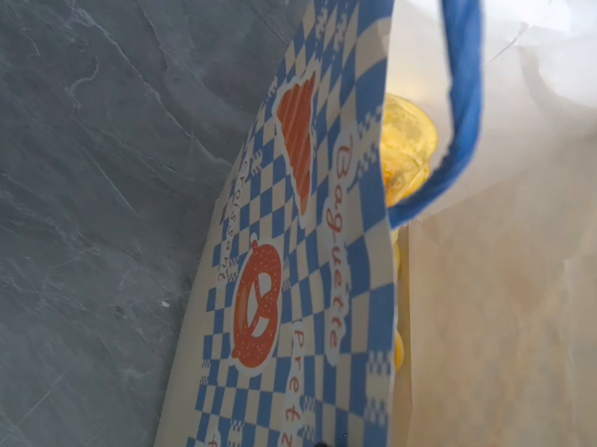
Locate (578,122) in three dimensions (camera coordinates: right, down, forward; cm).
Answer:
(13.5, -4.6, 17.6)

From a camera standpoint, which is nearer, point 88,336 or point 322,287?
point 322,287

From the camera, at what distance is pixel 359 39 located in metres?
0.085

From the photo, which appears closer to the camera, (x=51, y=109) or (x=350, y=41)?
(x=350, y=41)

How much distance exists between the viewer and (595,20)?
139 millimetres

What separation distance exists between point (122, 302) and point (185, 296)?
0.042 metres

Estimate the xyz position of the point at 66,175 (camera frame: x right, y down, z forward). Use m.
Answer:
(-0.167, -0.033, 0.327)

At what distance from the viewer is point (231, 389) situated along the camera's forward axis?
15.3 cm

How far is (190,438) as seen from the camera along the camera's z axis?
0.664 ft

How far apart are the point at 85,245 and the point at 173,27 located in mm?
203

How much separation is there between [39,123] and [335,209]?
1.051 feet

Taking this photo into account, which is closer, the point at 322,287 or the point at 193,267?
the point at 322,287

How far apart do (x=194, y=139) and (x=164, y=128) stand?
0.97 inches

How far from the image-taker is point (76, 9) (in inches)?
14.52

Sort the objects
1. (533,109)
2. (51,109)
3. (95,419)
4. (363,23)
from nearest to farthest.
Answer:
(363,23) → (533,109) → (95,419) → (51,109)

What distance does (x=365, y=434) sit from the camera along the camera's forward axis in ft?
0.215

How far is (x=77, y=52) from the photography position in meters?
0.357

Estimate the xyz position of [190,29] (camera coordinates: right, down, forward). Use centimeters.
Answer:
(-9.6, -16.9, 40.0)

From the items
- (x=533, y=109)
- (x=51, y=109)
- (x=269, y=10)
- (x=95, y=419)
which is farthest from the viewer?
(x=269, y=10)

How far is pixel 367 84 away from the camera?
79 mm

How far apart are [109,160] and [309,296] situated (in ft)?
0.945

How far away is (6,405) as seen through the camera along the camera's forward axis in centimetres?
27.5

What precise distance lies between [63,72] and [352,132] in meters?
0.341
